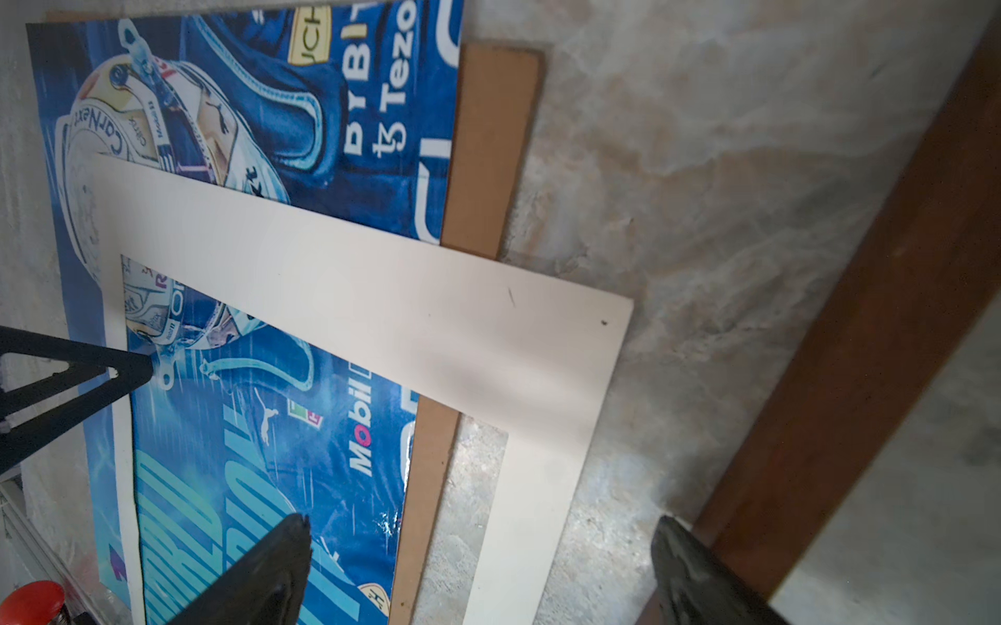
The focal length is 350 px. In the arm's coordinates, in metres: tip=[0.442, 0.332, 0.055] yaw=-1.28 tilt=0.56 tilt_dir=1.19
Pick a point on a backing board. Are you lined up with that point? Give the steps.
Backing board: pixel (488, 162)
Going straight down, the gripper lands at: (519, 478)
Offset right in the picture ≈ -0.008 m
Offset up in the picture ≈ 0.098 m
Picture right, in the arm's axes = (cos(yaw), sin(yaw)) = (cos(-1.28), sin(-1.28)) = (0.287, -0.958)
Picture up, in the arm's axes = (-sin(yaw), cos(yaw)) = (0.958, 0.287)
Move = offset right × picture right + offset up × picture up = -0.008 × (0.287, -0.958) + 0.098 × (0.958, 0.287) = (0.092, 0.036) m
New position = tip + move = (0.442, 0.332) + (0.092, 0.036) = (0.534, 0.368) m
Distance to move = √(0.092² + 0.036²) = 0.099 m
Lined up (within 0.02 m)? 0.099 ≥ 0.02, so no
